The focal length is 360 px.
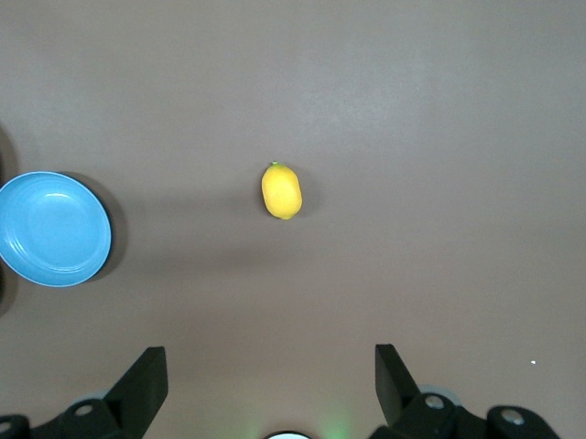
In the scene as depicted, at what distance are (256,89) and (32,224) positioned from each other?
1.458 ft

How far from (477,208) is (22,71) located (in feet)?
2.54

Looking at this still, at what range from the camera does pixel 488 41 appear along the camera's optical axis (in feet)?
1.79

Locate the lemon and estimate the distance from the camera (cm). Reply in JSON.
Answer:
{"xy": [282, 191], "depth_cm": 54.3}

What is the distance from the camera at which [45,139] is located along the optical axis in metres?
0.58

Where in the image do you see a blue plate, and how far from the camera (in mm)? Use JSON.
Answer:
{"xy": [54, 230], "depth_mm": 601}

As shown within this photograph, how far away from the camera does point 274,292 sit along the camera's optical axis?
638mm

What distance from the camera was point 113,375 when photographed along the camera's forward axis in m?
0.67

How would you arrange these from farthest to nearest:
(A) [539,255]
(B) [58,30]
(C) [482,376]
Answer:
(C) [482,376] → (A) [539,255] → (B) [58,30]

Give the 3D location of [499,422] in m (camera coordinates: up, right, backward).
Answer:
(-0.054, 0.054, -0.093)

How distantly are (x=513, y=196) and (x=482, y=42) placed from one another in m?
0.26

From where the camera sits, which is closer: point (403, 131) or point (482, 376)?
point (403, 131)

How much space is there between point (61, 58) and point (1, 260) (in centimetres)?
36.3

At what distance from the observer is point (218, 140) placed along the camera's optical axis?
58.0 centimetres

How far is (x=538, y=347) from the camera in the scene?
26.14 inches

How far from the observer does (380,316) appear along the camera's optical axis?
64.9 cm

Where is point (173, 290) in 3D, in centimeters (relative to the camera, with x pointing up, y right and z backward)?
(-12.5, -21.9, -63.6)

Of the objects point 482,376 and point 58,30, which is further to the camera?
point 482,376

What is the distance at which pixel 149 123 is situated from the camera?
1.879ft
